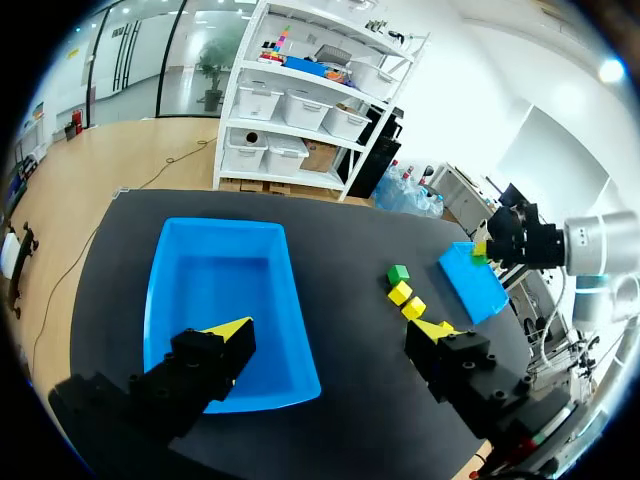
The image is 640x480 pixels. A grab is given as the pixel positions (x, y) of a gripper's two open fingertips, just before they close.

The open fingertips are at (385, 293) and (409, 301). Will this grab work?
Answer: No

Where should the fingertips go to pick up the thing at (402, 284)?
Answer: [[381, 283], [411, 286]]

